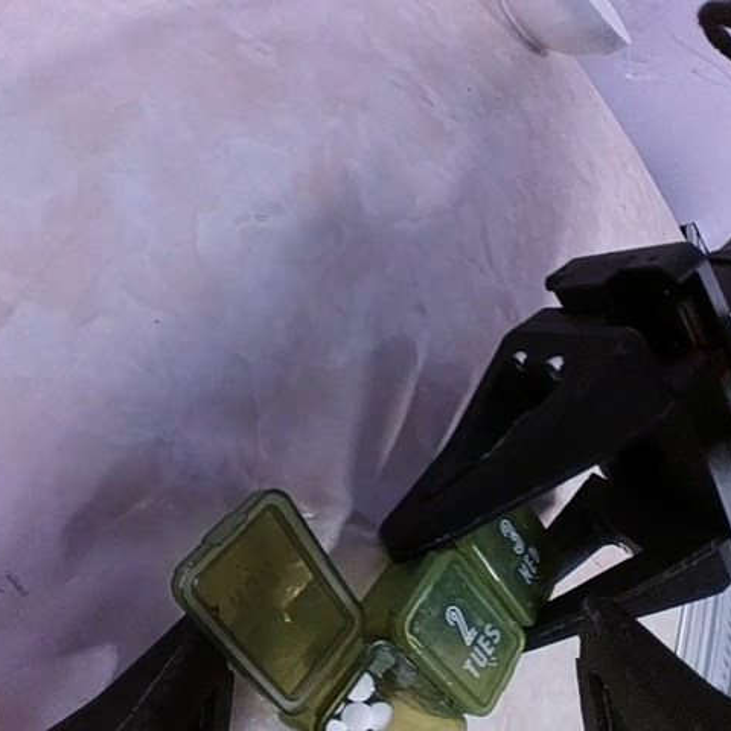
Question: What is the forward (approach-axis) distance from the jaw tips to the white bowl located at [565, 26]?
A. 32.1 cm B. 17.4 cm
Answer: A.

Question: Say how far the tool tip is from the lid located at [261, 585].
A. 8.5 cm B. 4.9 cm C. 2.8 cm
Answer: C.

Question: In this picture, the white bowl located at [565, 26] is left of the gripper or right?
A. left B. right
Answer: B.

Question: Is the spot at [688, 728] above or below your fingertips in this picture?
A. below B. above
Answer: A.

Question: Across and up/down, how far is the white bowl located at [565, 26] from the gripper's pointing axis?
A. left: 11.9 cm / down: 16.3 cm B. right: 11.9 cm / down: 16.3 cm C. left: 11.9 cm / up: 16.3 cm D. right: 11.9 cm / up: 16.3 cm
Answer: D.

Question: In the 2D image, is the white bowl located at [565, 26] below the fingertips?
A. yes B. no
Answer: B.

